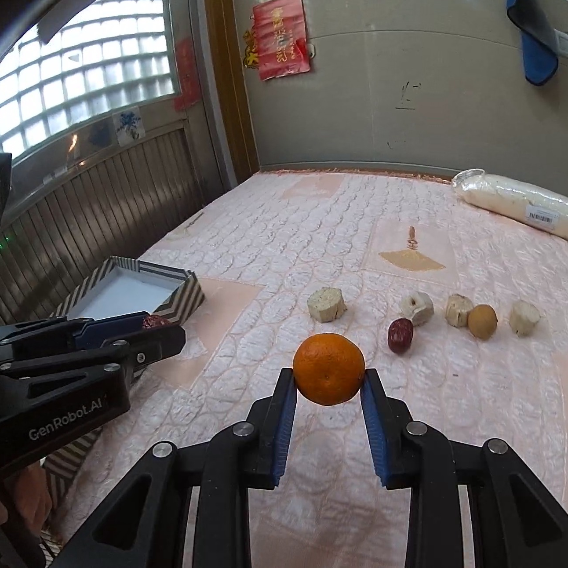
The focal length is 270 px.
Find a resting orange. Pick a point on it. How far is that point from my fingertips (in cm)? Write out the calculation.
Where the fingertips would meet: pixel (325, 383), depth ≈ 12.9 cm
Resting orange: pixel (327, 364), depth ≈ 10.8 cm
Forward = object depth − fingertip depth = 10.8 − 12.9 = -2.1 cm
Right of the fingertips ≈ 0.1 cm
Down from the fingertips ≈ -1.4 cm
Total distance = √(forward² + right² + down²) = √((-2.1)² + 0.1² + (-1.4)²) = 2.5 cm
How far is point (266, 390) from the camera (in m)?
0.187
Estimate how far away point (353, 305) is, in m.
0.244
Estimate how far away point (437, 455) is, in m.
0.064
